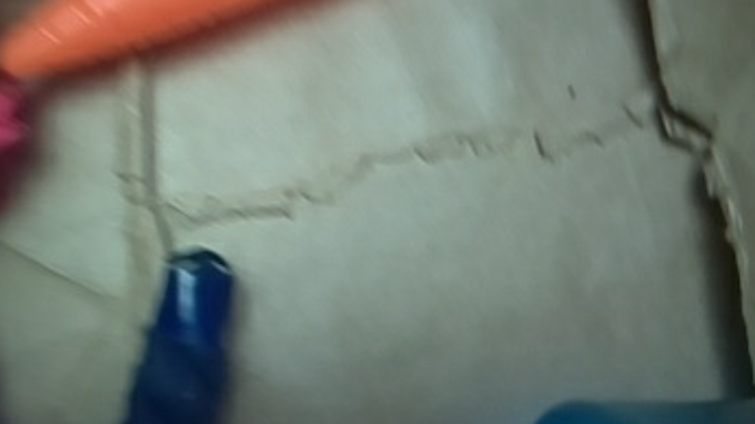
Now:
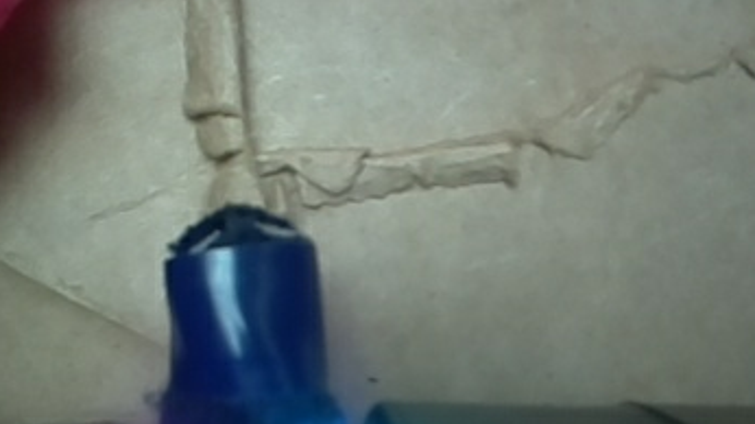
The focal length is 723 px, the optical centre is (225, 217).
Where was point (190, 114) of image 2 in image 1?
[120, 176]
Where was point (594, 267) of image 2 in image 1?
[329, 260]
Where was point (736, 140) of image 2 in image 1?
[411, 195]
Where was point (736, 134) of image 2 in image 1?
[412, 191]
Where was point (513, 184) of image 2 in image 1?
[290, 217]
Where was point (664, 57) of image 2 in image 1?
[376, 149]
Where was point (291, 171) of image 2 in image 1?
[173, 207]
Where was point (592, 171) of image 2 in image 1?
[331, 210]
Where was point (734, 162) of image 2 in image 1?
[409, 206]
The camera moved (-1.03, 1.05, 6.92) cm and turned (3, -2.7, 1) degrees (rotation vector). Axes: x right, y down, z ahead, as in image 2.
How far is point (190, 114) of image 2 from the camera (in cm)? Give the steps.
Match in image 1: (120, 176)
Lens distortion: small
With the camera's turn undone = (120, 176) rotated by (-3, 2.7, -1) degrees = (154, 216)
Shift in y = 216 − 114 = 102 px
Pixels from centre = 216 − 217 = -1 px
Depth = (focal length × move down − pixels from centre × move ahead) / shift = (723 × 1.05 − (-1) × 6.92) / 102 = (759.15 − (-6.92)) / 102 = 766.07 / 102 = 7.5 cm
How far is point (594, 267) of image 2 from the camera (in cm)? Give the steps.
Match in image 1: (329, 260)
Lens distortion: small
With the camera's turn undone = (329, 260) rotated by (-3, 2.7, -1) degrees = (366, 296)
Shift in x = 366 − 594 = -228 px
Pixels from centre = 366 − 225 = 141 px
Depth = (focal length × move right − pixels from centre × move ahead) / shift = (723 × (-1.03) − 141 × 6.92) / (-228) = (-744.69 − 975.72) / (-228) = -1720.41 / (-228) = 7.5 cm
